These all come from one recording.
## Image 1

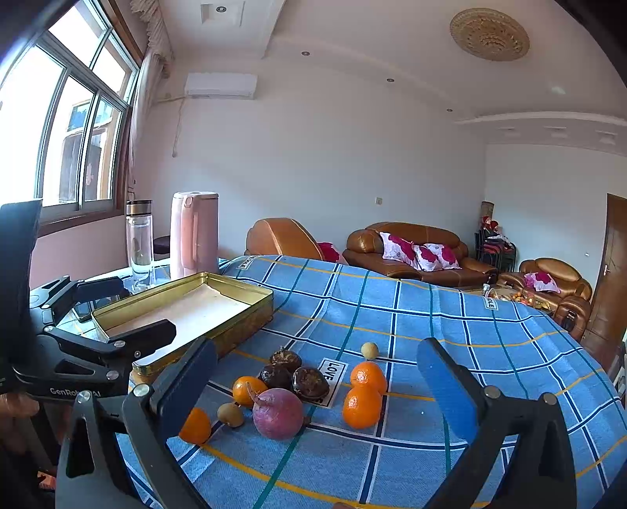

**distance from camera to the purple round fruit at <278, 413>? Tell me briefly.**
The depth is 17.9 centimeters.

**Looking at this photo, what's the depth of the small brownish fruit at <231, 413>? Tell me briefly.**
19.4 centimeters from the camera.

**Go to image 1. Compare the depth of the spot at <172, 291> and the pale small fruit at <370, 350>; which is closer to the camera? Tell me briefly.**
The closer one is the pale small fruit at <370, 350>.

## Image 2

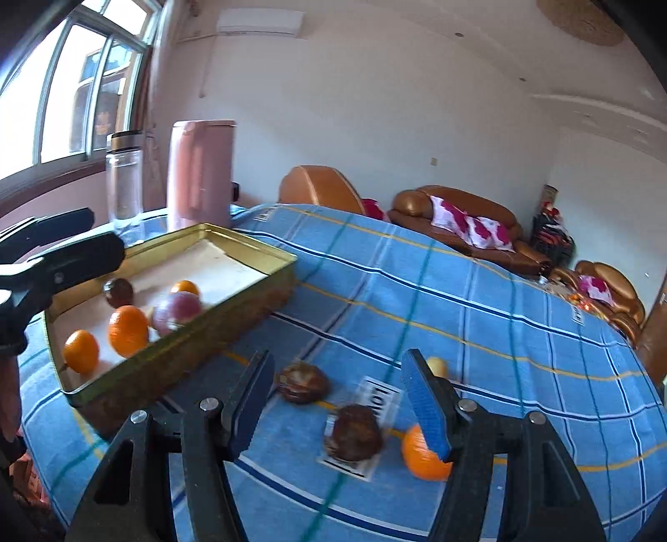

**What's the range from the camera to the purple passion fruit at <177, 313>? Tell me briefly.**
I'd say 17.7 centimeters.

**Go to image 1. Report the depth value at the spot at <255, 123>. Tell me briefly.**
Somewhere near 222.2 centimeters.

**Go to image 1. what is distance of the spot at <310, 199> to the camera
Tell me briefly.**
Roughly 268.9 centimeters from the viewpoint.

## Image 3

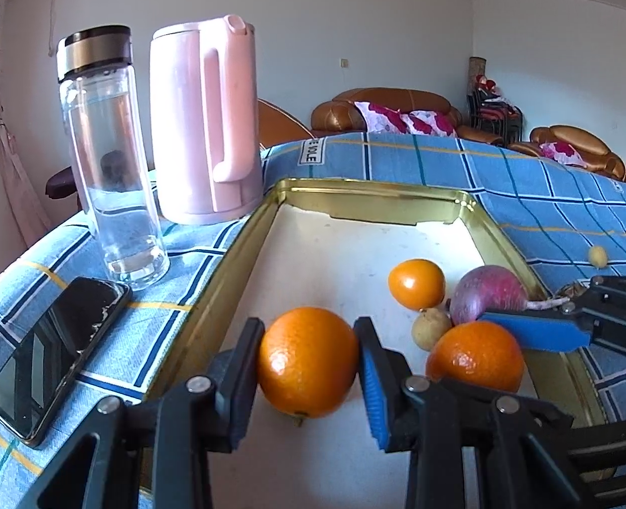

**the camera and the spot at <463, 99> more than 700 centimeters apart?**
No.

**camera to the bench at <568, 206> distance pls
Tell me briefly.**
Roughly 36.0 centimeters.

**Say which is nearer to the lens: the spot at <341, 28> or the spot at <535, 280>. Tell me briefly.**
The spot at <535, 280> is nearer the lens.

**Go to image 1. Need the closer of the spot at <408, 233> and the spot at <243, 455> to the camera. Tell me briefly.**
The spot at <243, 455>, I think.

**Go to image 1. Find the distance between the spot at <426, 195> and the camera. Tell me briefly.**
Approximately 316.0 centimeters.

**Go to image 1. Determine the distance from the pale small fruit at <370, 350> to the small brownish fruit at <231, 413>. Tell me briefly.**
21.5 centimeters

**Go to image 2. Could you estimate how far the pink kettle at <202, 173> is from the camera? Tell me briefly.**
Roughly 35.9 centimeters.

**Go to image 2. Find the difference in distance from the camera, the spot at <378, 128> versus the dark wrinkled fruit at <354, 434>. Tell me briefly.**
About 206.9 centimeters further away.

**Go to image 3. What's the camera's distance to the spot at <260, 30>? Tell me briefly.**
The camera is 196.9 centimeters from the spot at <260, 30>.

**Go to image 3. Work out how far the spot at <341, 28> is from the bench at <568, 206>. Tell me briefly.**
Estimated: 282.2 centimeters.

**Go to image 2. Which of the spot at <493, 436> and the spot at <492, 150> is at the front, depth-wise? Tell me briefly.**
Looks like the spot at <493, 436>.

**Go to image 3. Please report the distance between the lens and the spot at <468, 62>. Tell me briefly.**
338.4 centimeters from the camera.

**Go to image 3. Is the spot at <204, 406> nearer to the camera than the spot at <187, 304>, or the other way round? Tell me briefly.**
the spot at <204, 406>

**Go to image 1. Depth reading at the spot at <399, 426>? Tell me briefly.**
21.0 centimeters, roughly.

